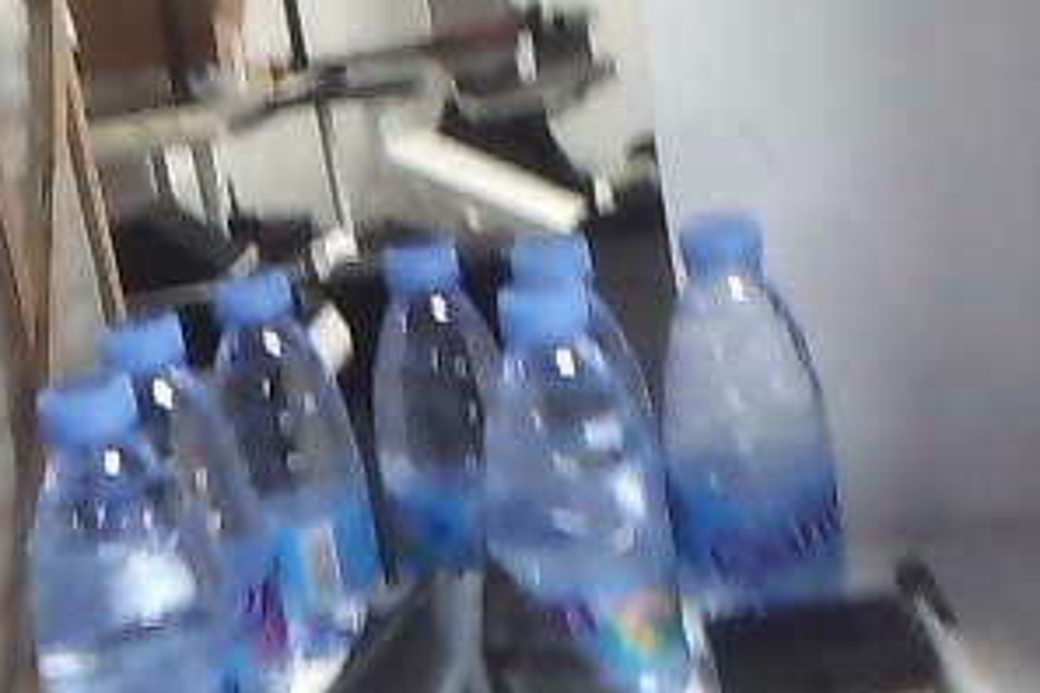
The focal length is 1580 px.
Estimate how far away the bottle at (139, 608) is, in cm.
51.8
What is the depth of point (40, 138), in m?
2.253
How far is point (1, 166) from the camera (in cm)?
211.9
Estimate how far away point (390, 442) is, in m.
0.665
